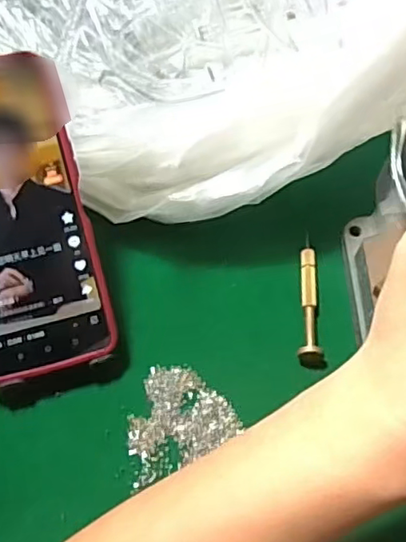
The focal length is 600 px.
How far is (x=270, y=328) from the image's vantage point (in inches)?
14.62

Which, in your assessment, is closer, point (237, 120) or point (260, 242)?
point (237, 120)

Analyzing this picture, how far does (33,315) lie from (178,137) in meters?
0.131

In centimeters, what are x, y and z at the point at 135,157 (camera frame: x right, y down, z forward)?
(-4.0, -6.8, 36.1)

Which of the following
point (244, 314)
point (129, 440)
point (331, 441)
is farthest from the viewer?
point (244, 314)

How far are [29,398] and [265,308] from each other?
15.2cm

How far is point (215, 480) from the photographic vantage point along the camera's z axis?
0.225 m

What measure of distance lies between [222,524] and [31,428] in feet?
0.554

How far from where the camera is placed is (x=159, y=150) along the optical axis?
1.164 ft

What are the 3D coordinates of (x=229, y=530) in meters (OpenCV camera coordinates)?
(0.009, 0.090, 0.209)

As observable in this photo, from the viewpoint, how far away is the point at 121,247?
0.403m

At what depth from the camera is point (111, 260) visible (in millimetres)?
399

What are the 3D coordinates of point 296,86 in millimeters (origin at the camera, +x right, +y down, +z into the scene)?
(53, -103, 340)

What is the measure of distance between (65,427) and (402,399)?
20.2 centimetres

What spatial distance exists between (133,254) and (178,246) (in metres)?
0.031

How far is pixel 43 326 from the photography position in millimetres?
338

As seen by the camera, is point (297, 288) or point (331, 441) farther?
point (297, 288)

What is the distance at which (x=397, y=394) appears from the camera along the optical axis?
0.213 meters

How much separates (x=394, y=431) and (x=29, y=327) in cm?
20.9

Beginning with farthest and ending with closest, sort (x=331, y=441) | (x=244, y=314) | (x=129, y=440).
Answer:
(x=244, y=314), (x=129, y=440), (x=331, y=441)

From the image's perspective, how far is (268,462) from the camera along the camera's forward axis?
8.65 inches

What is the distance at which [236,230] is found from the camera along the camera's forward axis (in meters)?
0.407

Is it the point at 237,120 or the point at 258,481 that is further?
the point at 237,120
